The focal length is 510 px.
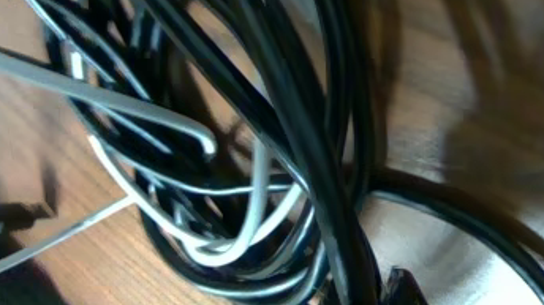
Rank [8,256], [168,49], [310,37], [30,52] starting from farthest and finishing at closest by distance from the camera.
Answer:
[8,256]
[30,52]
[168,49]
[310,37]

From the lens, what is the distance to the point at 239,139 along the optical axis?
0.148 meters

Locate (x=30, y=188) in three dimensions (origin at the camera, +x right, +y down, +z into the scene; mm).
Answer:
(-118, 18, 280)

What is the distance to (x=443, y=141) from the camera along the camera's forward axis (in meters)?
0.101

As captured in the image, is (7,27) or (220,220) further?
(7,27)

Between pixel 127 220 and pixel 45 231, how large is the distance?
0.096 m

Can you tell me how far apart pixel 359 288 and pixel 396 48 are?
1.90 inches

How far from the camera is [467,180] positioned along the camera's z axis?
3.96 inches

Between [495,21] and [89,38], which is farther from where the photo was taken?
[89,38]

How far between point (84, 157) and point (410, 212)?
0.152m

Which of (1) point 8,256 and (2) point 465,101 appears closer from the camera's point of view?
(2) point 465,101

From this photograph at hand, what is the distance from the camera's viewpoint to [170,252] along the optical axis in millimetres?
172

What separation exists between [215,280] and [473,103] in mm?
94

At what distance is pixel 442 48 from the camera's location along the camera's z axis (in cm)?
9.4

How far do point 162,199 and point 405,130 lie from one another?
0.277 feet

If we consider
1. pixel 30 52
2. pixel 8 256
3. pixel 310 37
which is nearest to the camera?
pixel 310 37

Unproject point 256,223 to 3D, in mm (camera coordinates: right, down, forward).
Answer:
(-3, 18, 133)

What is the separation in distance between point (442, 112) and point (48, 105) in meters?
0.179

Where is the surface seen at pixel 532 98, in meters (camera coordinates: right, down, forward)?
(0.046, -0.010, 0.085)

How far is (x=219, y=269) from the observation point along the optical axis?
0.507 feet

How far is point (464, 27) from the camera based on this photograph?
0.089 m

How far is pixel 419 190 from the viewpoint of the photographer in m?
0.109

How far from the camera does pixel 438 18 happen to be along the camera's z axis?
0.303ft
